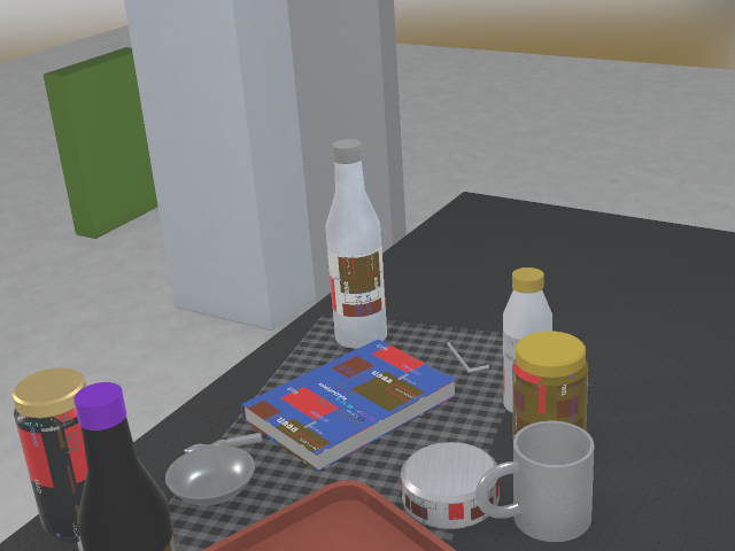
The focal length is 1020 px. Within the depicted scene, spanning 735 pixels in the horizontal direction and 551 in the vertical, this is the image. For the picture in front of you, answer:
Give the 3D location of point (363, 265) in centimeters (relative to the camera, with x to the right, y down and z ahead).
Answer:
(-0.4, -1.1, 111.1)

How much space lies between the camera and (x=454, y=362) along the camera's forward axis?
111.3cm

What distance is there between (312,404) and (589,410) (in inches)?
10.84

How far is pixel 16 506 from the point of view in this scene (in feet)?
7.29

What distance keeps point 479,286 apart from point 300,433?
388 mm

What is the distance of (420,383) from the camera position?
3.412ft

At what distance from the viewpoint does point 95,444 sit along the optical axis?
2.149 ft

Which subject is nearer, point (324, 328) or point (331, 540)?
point (331, 540)

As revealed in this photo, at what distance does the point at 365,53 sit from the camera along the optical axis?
222.4 centimetres

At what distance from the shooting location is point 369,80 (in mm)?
2248

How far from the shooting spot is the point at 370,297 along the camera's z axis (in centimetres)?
113.0

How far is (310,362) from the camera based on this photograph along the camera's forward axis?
113.4 cm

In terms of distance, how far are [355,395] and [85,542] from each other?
0.39 metres

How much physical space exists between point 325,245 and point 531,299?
1567mm

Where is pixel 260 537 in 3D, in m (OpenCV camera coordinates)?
(-0.090, 0.220, 0.861)

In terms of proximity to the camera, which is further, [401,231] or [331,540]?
[401,231]

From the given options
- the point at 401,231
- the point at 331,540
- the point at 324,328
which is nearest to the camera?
the point at 331,540

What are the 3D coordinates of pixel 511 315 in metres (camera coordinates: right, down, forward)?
(0.138, 0.038, 0.974)

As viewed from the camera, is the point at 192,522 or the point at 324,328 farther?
the point at 324,328

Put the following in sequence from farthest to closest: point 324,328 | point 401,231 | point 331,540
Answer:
point 401,231 → point 324,328 → point 331,540

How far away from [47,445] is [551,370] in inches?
16.90

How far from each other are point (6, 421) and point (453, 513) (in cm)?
193.7

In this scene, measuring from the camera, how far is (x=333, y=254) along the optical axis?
3.657 feet
